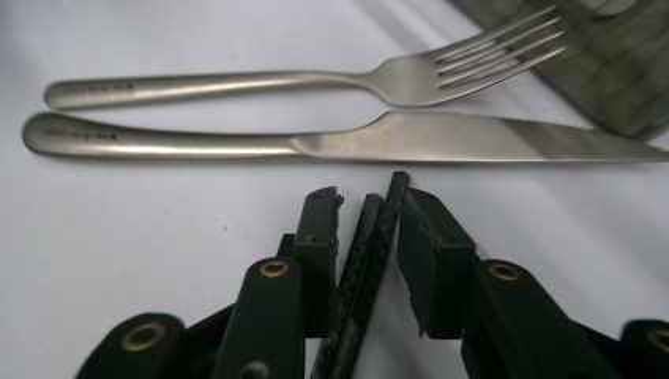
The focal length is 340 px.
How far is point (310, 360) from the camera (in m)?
0.088
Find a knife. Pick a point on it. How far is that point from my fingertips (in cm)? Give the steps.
Where the fingertips would meet: at (360, 215), depth ≈ 11.2 cm
Knife: at (354, 142), depth ≈ 12.3 cm
Ahead = object depth − fingertip depth = 12.3 − 11.2 = 1.1 cm
Right of the fingertips ≈ -0.1 cm
Down from the fingertips ≈ -2.5 cm
Straight-line distance = √(ahead² + right² + down²) = √(1.1² + (-0.1)² + (-2.5)²) = 2.7 cm
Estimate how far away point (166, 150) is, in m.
0.126
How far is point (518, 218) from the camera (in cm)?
11.5
